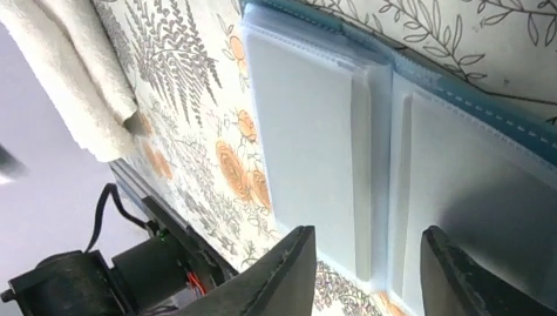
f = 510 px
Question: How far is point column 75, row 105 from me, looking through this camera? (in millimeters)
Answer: 449 mm.

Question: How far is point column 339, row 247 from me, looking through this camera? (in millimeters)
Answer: 189 mm.

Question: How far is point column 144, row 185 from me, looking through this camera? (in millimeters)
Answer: 607 mm.

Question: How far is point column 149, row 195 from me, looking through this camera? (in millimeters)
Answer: 610 mm.

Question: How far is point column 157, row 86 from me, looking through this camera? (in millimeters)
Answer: 377 mm.

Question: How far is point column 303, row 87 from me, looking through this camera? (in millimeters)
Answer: 162 mm.

